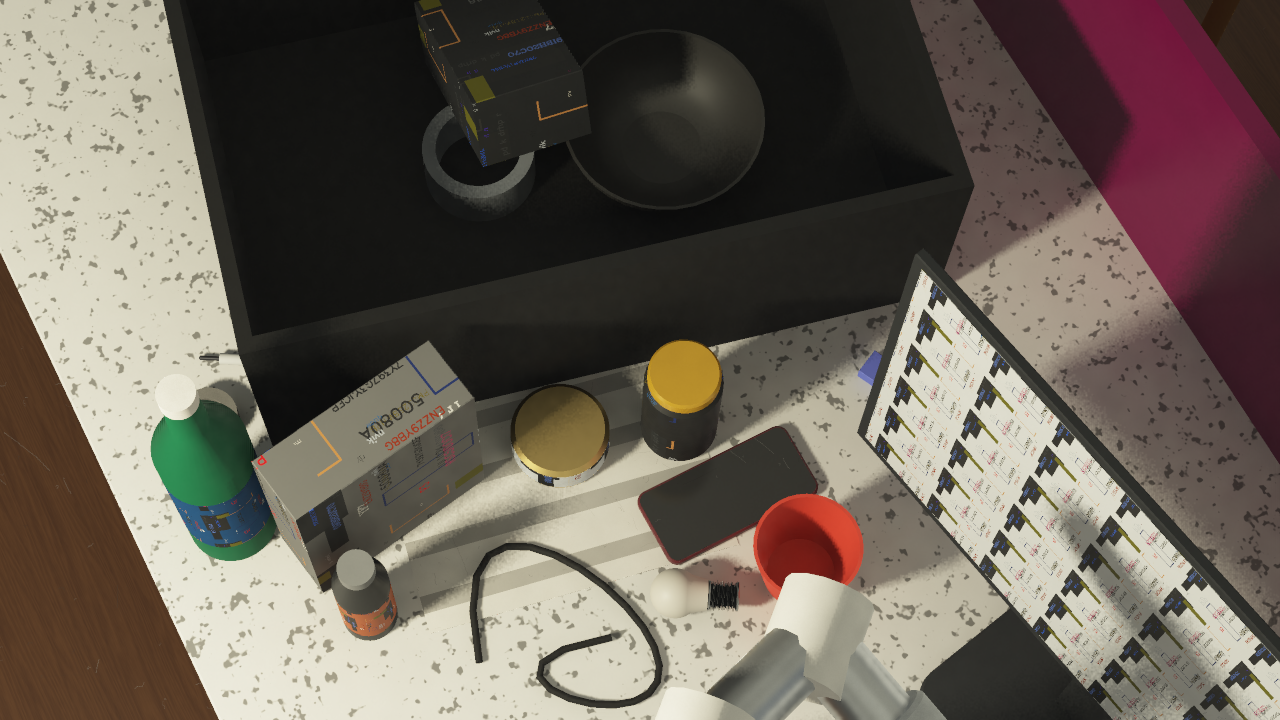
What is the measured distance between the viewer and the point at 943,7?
217.1 cm

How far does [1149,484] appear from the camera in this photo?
200.1cm

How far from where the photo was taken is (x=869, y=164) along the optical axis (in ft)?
6.907

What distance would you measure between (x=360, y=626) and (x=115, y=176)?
49.6 cm

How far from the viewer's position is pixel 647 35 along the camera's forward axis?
6.834 feet

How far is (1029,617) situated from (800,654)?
400 mm

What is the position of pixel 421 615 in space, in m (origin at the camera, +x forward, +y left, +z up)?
(1.943, 0.184, -0.215)

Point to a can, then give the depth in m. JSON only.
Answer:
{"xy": [560, 435], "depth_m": 1.967}

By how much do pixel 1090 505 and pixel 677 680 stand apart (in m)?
0.480

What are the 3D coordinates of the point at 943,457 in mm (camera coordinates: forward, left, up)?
(1754, -231, -74)

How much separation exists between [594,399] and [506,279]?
0.660ft

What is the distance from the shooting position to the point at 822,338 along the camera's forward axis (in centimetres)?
204.4

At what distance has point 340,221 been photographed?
81.57 inches

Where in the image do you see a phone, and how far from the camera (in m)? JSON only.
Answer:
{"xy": [725, 494], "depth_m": 1.979}

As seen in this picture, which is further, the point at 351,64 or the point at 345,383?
the point at 351,64

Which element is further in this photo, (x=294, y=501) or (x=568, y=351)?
(x=568, y=351)

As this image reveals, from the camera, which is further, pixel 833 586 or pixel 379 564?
pixel 379 564

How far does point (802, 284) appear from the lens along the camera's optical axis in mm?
1959

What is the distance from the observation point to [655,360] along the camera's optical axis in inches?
74.48
